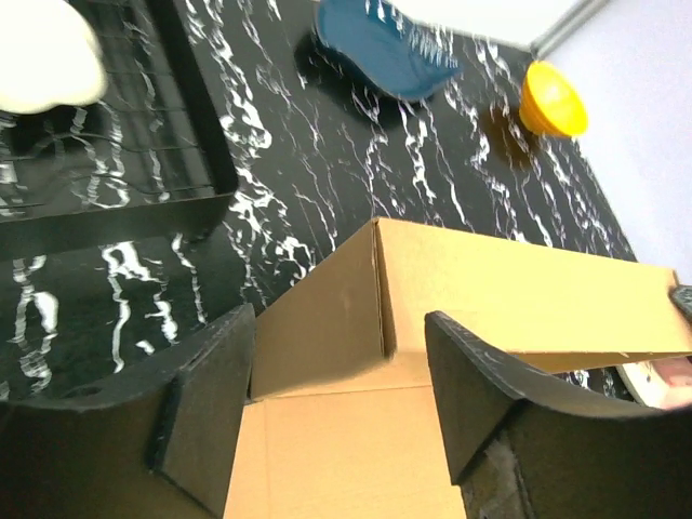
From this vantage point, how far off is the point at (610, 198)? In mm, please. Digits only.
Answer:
686
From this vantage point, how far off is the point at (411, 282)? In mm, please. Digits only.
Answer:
180
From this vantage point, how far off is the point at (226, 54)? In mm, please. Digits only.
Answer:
412
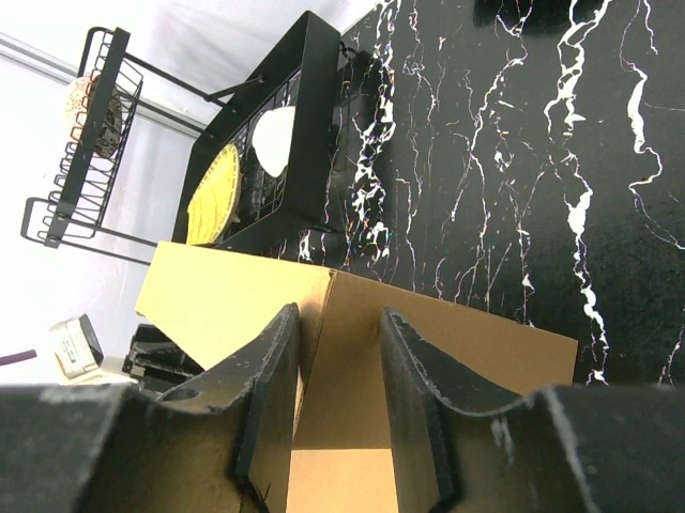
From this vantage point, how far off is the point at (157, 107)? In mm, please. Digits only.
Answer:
794
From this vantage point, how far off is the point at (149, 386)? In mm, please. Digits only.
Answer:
339
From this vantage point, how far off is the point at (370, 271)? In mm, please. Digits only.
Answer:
405
